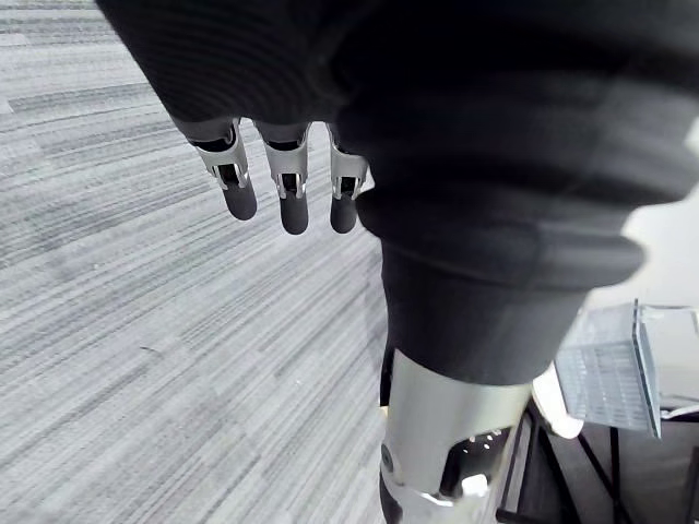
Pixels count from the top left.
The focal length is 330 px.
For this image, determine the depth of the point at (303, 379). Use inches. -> approx. 29.8 inches
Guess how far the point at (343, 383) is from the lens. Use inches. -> approx. 33.1 inches
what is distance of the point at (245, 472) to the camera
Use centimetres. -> approx. 62.9 centimetres
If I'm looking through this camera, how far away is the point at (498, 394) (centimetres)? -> approx. 6.4 centimetres
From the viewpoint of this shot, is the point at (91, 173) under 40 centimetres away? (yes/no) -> no
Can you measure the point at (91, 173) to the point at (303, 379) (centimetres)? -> approx. 55.6 centimetres
